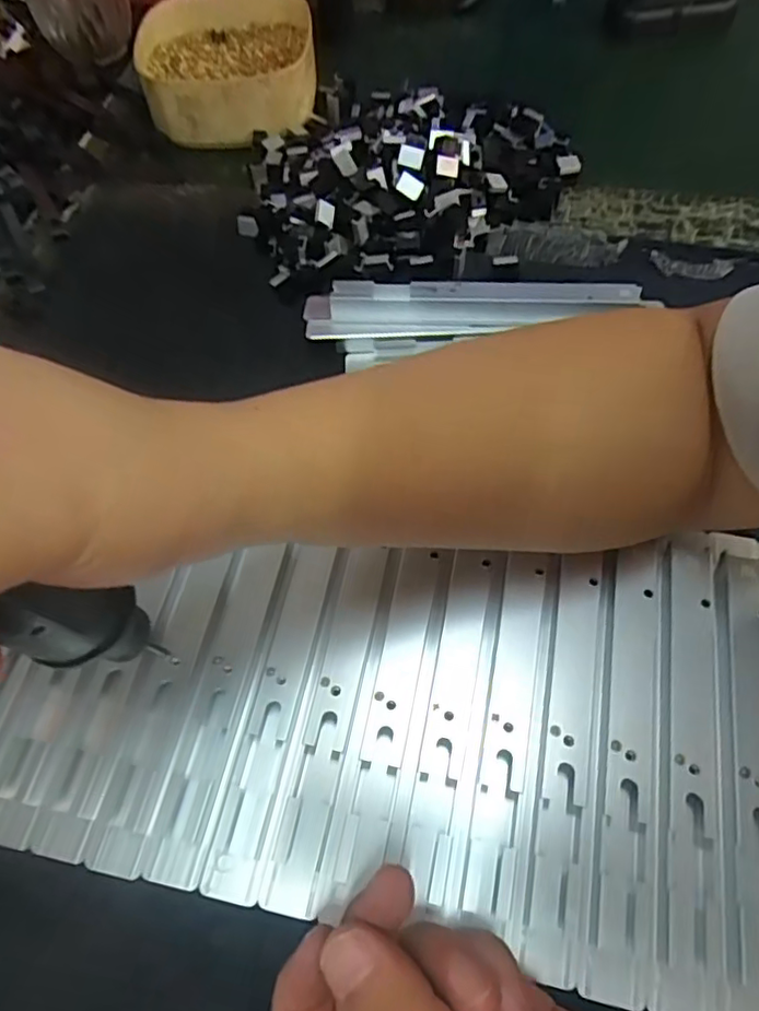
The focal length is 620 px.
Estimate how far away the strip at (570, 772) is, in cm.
26.8
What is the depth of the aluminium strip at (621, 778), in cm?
27.2
